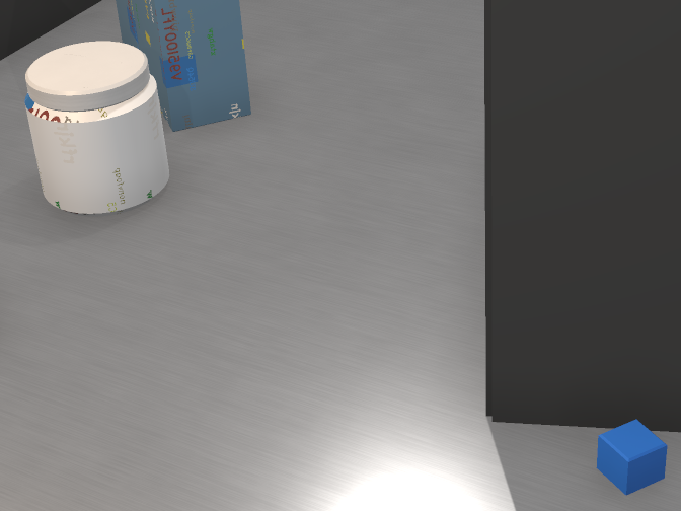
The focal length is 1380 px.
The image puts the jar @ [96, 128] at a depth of 0.91 metres.
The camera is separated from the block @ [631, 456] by 0.68 metres.
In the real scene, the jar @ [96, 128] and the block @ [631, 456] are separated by 0.42 metres, point to point.
